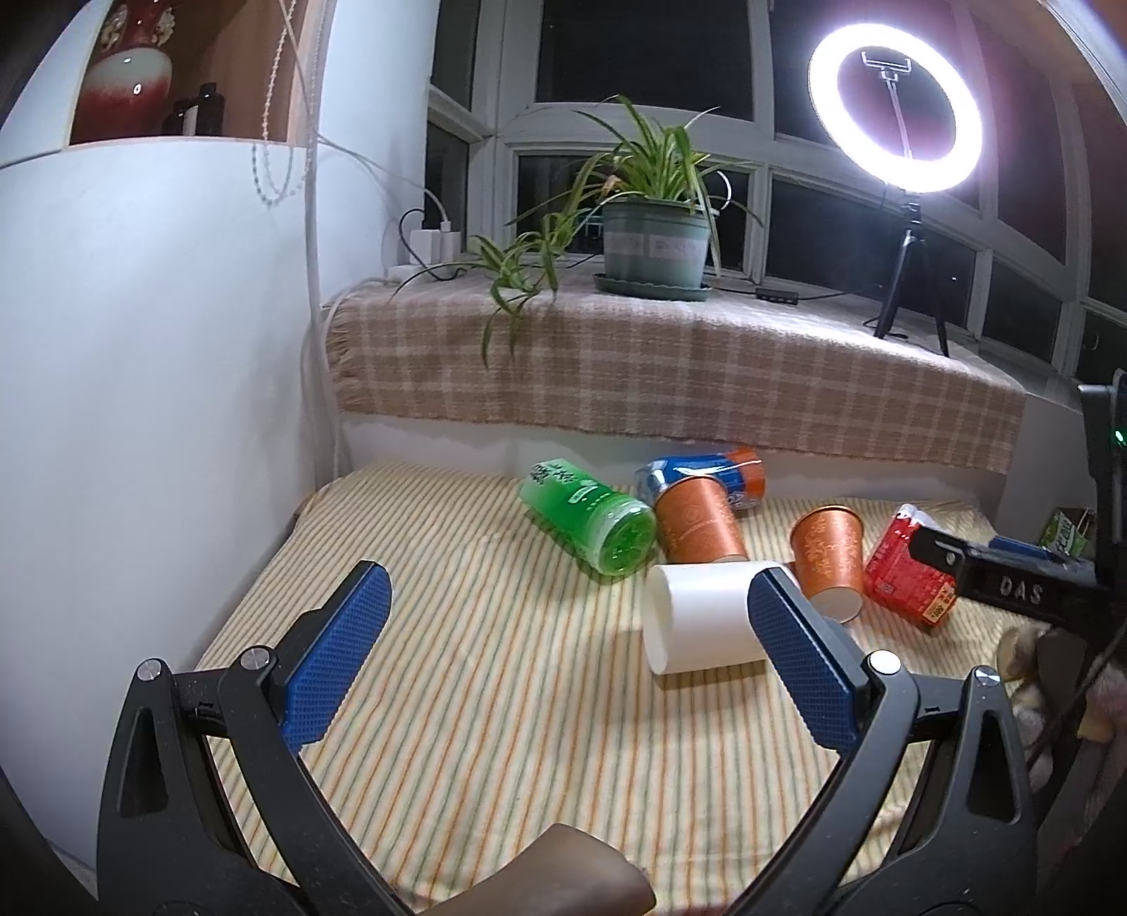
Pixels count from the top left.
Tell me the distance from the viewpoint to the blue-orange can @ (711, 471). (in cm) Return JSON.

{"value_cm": 39.8}

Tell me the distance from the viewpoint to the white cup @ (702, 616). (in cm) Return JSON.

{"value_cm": 23.4}

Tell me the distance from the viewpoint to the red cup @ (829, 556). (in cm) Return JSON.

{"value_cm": 29.1}

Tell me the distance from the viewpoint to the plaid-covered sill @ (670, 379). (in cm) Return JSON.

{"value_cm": 42.6}

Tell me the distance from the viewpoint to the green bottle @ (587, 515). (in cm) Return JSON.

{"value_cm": 34.1}

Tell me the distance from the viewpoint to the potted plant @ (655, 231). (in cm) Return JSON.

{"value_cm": 44.9}

